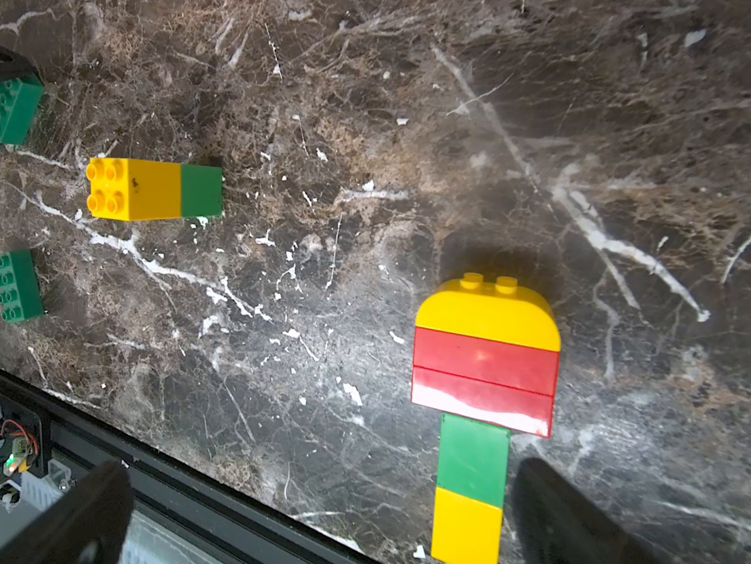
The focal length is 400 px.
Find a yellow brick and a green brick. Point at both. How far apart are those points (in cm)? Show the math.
Yellow brick: pixel (468, 521), depth ≈ 20.1 cm
Green brick: pixel (472, 442), depth ≈ 19.6 cm
Difference in the image plane ≈ 3.9 cm
Depth difference = 20.1 - 19.6 = 0.5 cm
Straight-line distance = √(difference in the image plane² + depth difference²) = √(3.9² + 0.5²) = 3.9 cm
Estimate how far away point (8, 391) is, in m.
0.441
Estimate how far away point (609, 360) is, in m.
0.194
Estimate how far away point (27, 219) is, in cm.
39.7
